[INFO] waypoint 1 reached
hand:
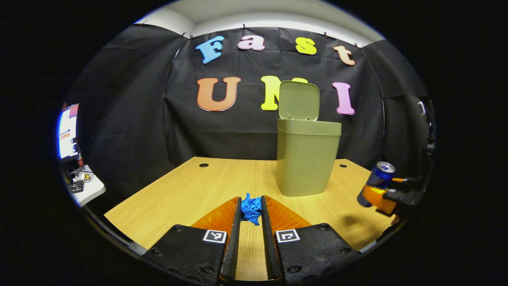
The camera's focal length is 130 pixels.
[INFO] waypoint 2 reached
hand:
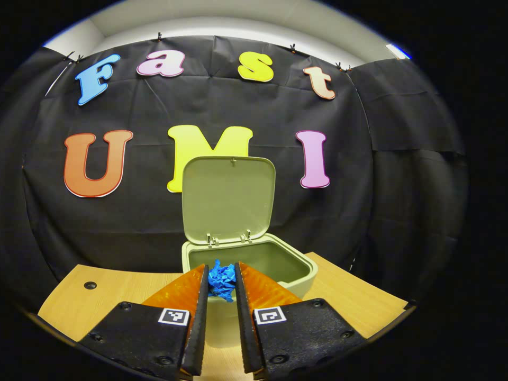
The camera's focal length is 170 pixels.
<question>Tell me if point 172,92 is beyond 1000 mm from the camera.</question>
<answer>No.</answer>
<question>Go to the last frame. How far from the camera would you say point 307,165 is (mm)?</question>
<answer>687 mm.</answer>
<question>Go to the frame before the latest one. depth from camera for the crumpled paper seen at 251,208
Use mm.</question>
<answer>121 mm.</answer>
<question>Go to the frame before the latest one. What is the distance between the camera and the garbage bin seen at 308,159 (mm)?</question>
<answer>327 mm.</answer>
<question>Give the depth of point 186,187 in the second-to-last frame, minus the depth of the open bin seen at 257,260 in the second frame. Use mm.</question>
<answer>53 mm.</answer>
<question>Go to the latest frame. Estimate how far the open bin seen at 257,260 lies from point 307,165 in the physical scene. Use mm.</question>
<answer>504 mm.</answer>
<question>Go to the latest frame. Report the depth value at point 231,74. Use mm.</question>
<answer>587 mm.</answer>
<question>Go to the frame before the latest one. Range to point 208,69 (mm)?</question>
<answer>667 mm.</answer>
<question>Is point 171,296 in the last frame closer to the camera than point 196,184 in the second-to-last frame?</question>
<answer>Yes.</answer>
